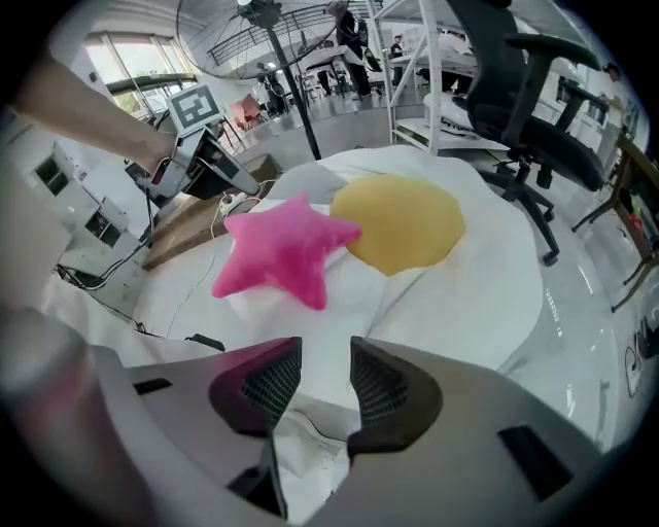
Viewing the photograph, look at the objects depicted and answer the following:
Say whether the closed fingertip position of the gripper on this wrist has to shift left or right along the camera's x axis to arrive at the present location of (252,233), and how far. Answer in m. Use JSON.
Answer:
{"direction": "left", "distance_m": 0.158}

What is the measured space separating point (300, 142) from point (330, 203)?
0.943 meters

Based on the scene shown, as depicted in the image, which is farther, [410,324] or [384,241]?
[384,241]

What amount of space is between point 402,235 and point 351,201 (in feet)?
0.682

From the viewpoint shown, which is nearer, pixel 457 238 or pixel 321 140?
pixel 457 238

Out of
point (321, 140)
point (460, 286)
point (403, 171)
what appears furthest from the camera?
point (321, 140)

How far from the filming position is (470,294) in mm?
210

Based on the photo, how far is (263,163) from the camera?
97.4 cm

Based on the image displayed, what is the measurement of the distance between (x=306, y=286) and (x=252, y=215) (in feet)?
0.704

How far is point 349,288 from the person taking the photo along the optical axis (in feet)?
1.198

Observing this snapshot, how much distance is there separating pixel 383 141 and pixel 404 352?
1.541 m

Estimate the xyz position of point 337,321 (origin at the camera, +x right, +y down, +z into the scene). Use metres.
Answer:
(0.019, 0.128, 0.304)

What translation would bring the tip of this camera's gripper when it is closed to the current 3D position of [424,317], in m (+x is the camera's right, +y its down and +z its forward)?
(0.174, 0.048, 0.128)

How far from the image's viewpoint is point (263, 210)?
573mm

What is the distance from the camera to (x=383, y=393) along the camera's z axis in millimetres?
67

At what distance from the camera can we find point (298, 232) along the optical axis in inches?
12.84

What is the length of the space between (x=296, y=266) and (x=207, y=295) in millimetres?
716

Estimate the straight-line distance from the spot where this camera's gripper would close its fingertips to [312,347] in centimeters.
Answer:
21.4

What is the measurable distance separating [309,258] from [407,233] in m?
0.247

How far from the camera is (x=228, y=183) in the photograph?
218 mm

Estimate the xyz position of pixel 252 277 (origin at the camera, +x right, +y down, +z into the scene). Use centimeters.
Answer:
(-15.9, 3.9, 30.9)

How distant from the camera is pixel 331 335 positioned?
288mm

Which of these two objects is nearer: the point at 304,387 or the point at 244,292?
the point at 304,387

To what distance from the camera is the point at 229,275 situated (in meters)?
0.301

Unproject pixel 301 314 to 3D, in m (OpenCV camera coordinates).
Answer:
(-0.058, 0.120, 0.322)

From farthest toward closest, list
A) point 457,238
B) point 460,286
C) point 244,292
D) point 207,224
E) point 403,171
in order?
point 207,224, point 403,171, point 244,292, point 457,238, point 460,286

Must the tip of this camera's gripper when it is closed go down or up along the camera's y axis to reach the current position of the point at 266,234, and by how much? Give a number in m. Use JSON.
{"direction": "up", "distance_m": 0.105}
